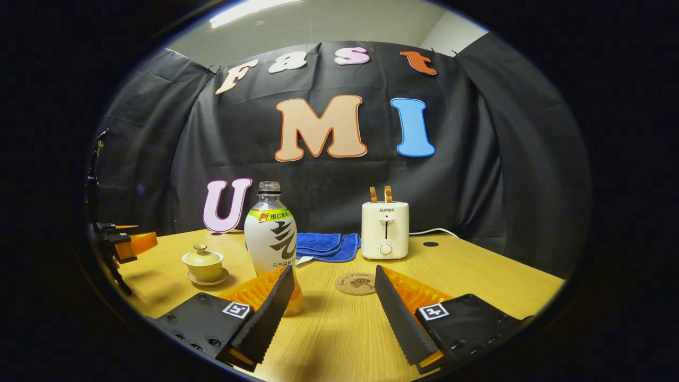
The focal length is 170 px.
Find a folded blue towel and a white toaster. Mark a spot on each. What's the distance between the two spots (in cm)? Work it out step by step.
Folded blue towel: at (323, 244), depth ≈ 52.1 cm
White toaster: at (385, 229), depth ≈ 41.5 cm
Gap in the image plane ≈ 18.4 cm
Depth gap = 52.1 - 41.5 = 10.6 cm
Distance = √(gap in the image plane² + depth gap²) = √(18.4² + 10.6²) = 21.2 cm
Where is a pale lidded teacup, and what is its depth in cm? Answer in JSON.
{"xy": [203, 263], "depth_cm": 20.3}
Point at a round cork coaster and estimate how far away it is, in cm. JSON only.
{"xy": [356, 283], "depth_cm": 29.8}
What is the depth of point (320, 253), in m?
0.470
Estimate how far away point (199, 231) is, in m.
0.645
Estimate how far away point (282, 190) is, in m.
0.745
